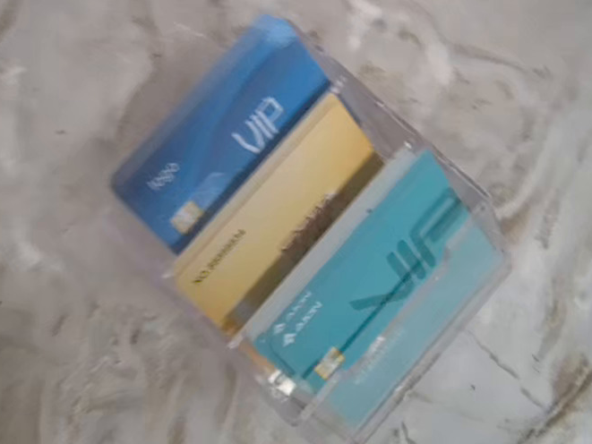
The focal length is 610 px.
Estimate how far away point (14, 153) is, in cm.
32.1
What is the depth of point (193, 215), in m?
0.228
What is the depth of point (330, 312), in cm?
21.4
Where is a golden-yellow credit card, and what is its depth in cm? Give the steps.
Pixel: (238, 259)
Endpoints: (197, 305), (357, 125)
Span in pixels = sqrt((357 - 197)**2 + (305 - 125)**2) = 241 px
Real span ~ 8.5 cm
Depth = focal length * real span / span in pixels = 610 * 8.5 / 241 = 21.5 cm
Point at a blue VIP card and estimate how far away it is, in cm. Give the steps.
Pixel: (262, 87)
Endpoints: (141, 219), (303, 44)
Span in pixels = sqrt((303 - 141)**2 + (219 - 44)**2) = 238 px
Real span ~ 8.7 cm
Depth = focal length * real span / span in pixels = 610 * 8.7 / 238 = 22.3 cm
